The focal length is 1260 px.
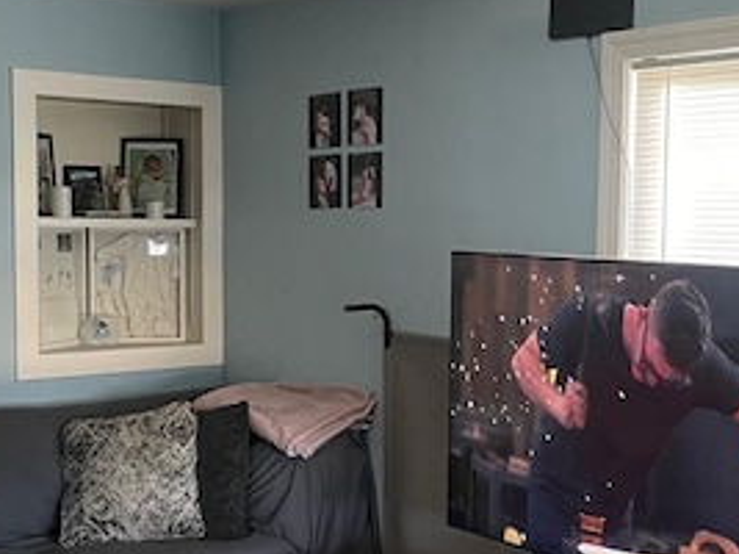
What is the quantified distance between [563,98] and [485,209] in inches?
17.8

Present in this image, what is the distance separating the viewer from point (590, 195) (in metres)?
3.58

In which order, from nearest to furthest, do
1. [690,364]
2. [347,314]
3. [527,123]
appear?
[690,364]
[527,123]
[347,314]

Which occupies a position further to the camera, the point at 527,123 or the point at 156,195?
the point at 156,195

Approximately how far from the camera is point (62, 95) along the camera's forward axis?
4667 mm

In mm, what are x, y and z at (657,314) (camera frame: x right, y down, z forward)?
(659, 86, 2868)

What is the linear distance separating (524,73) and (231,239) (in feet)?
5.52

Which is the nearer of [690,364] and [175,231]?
[690,364]

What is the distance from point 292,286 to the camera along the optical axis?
15.6 ft

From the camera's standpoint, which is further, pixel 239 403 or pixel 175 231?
pixel 175 231

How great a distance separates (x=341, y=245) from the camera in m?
4.50

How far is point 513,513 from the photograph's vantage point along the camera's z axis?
3261 mm

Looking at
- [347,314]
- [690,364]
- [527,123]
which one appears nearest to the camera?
[690,364]

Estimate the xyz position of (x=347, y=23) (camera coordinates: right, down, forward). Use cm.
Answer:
(-8, -88, 446)

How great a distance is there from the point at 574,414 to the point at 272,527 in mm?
1420

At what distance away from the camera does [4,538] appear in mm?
4040

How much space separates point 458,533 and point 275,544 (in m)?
0.59

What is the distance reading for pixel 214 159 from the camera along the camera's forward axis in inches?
199

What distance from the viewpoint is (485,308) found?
10.9 feet

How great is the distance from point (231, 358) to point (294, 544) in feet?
3.80

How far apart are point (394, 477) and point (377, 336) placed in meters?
0.49

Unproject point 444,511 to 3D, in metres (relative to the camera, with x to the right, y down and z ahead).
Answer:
(0.24, 0.76, 4.06)

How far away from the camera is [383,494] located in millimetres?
4309
